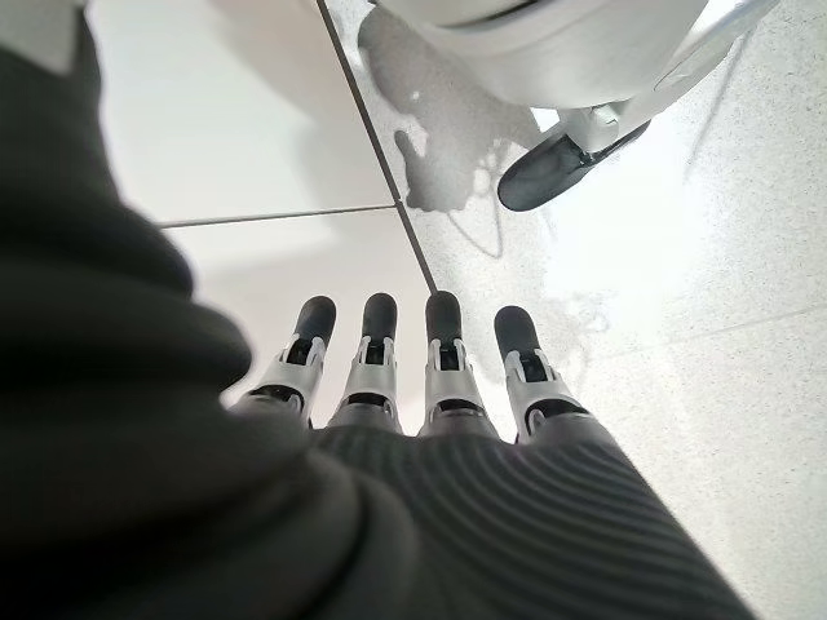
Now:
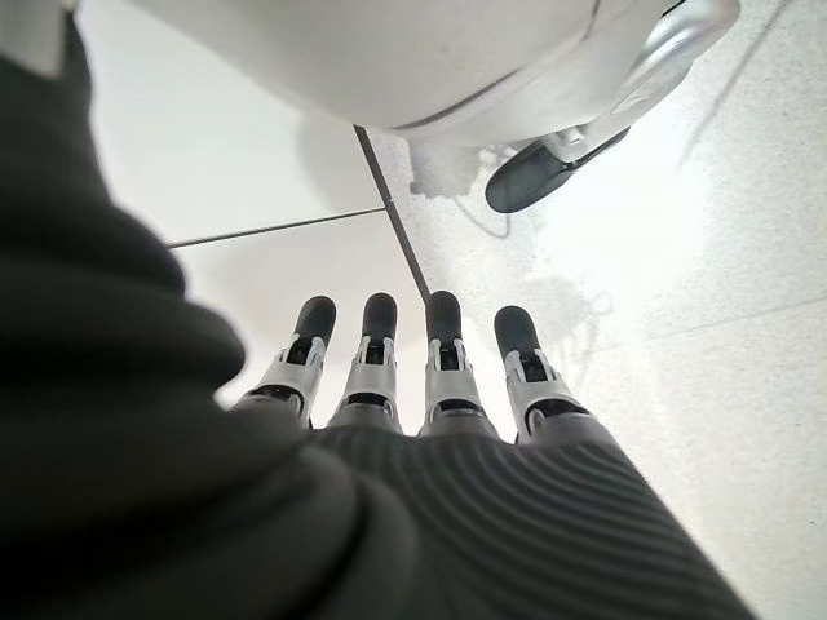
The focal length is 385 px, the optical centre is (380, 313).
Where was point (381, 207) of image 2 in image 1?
[391, 204]
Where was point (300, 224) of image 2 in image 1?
[306, 214]
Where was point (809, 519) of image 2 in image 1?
out of view
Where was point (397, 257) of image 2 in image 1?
[407, 257]
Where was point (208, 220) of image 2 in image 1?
[213, 204]
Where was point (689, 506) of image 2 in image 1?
[714, 520]
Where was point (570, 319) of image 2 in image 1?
[587, 322]
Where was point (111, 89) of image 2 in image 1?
[112, 60]
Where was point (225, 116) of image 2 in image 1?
[232, 100]
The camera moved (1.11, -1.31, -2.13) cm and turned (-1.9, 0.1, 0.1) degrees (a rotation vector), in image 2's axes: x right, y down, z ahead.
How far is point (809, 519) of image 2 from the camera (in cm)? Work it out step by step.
Match in image 1: out of view, so can't triangulate
Depth ~ 48.2 cm
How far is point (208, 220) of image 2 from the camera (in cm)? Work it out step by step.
Match in image 1: (213, 204)
Lens distortion: small
Without the rotation = (213, 204) rotated by (1.9, -0.1, -0.1) degrees = (210, 190)
Parallax in y = 190 - 220 = -30 px
Pixels from centre = 190 - 313 = -123 px
Depth = (focal length * move down - pixels from centre * move ahead) / parallax = (385 * (-1.31) - (-123) * (-2.13)) / (-30) = (-504.35 - 261.99) / (-30) = -766.34 / (-30) = 25.5 cm
